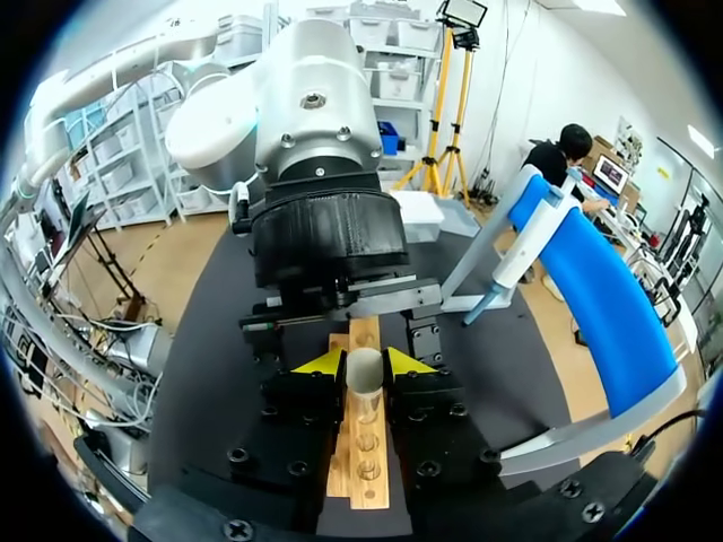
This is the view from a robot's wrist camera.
**Question:** Which is farther away in this picture, the pipette @ (515, 265) or the surface at (469, 97)? Format: JSON
**Answer:** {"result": "surface at (469, 97)"}

**Question:** From the camera, how far is the surface at (564, 323), in centimeters? Format: JSON
**Answer:** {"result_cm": 121.9}

**Question:** distance from camera to the surface at (516, 297), in centimeters? Format: JSON
**Answer:** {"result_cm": 41.8}

**Question:** Judging from the image, how far is the surface at (260, 252) from the pipette @ (515, 265), in centimeters? Format: JSON
**Answer:** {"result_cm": 22.9}

**Question:** For the surface at (512, 142) and the surface at (260, 252), how much farther from the camera is the first, in centimeters? Format: JSON
**Answer:** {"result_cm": 192.7}

**Question:** In the actual world, the surface at (470, 299) is how far from the surface at (512, 142), in centimeters? Format: JSON
**Answer:** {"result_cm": 255.2}

